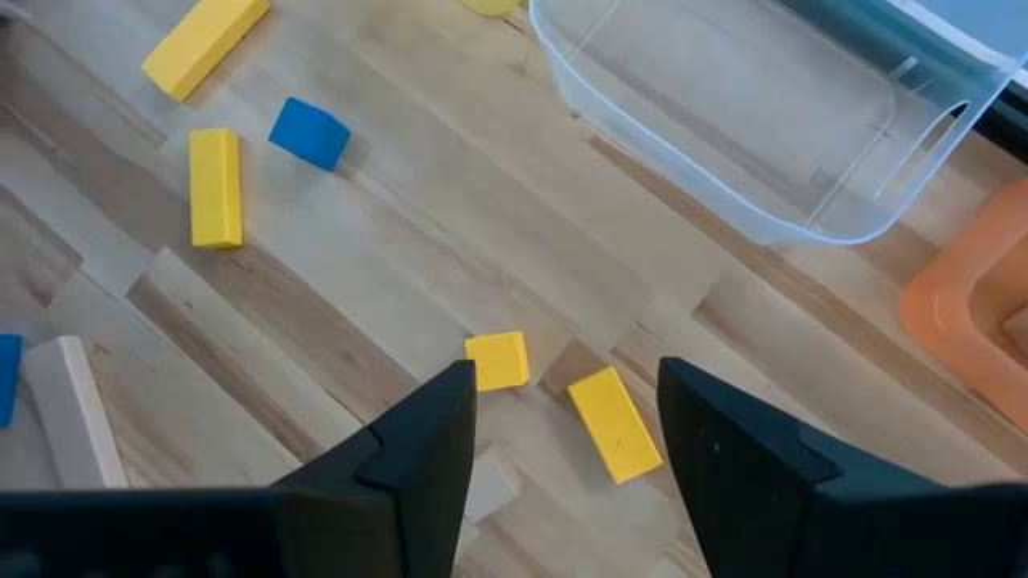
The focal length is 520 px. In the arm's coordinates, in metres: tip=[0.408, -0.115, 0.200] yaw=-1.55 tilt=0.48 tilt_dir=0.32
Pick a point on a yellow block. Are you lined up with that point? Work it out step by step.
Yellow block: pixel (601, 398)
Spot straight below the gripper: (595, 354)
Error right in the image ≈ 0.003 m
Error up in the image ≈ -0.024 m
Image right, in the arm's axes = (cos(yaw), sin(yaw)) = (cos(-1.55), sin(-1.55)) = (0.021, -1.000)
Image up, in the arm's axes = (-sin(yaw), cos(yaw)) = (1.000, 0.021)
Move = error right × image right + error up × image up = 0.003 × (0.021, -1.000) + (-0.024) × (1.000, 0.021) = (-0.024, -0.004) m
Goal = tip + move = (0.408, -0.115) + (-0.024, -0.004) = (0.384, -0.119) m
Distance to move = √((-0.024)² + (-0.004)²) = 0.024 m
Lined up (within 0.02 m)? 0.024 ≥ 0.02, so no
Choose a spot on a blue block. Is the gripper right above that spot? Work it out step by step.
Blue block: pixel (309, 134)
Spot straight below the gripper: (595, 354)
Error right in the image ≈ -0.168 m
Error up in the image ≈ 0.132 m
Image right, in the arm's axes = (cos(yaw), sin(yaw)) = (cos(-1.55), sin(-1.55)) = (0.021, -1.000)
Image up, in the arm's axes = (-sin(yaw), cos(yaw)) = (1.000, 0.021)
Move = error right × image right + error up × image up = -0.168 × (0.021, -1.000) + 0.132 × (1.000, 0.021) = (0.128, 0.171) m
Goal = tip + move = (0.408, -0.115) + (0.128, 0.171) = (0.536, 0.056) m
Distance to move = √(0.128² + 0.171²) = 0.214 m
Lined up (within 0.02 m)? 0.214 ≥ 0.02, so no
